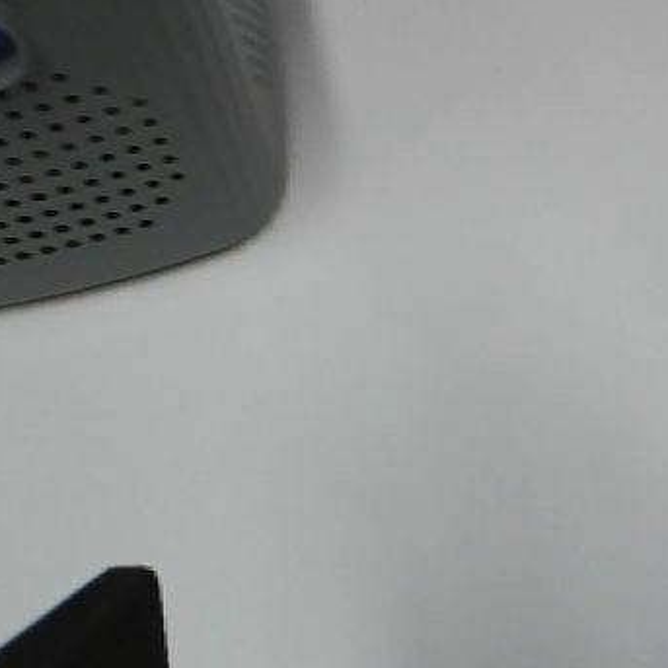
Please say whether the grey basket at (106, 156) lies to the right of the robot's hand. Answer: No
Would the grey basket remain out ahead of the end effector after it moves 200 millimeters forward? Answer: Yes
